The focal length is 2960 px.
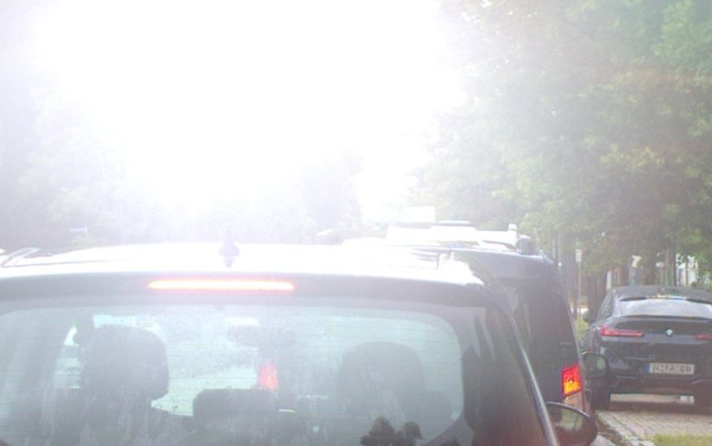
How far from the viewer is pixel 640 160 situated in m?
48.5

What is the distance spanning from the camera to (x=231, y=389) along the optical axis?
628cm

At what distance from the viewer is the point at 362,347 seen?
20.6 ft

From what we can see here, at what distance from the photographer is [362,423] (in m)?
6.34

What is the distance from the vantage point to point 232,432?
630 centimetres
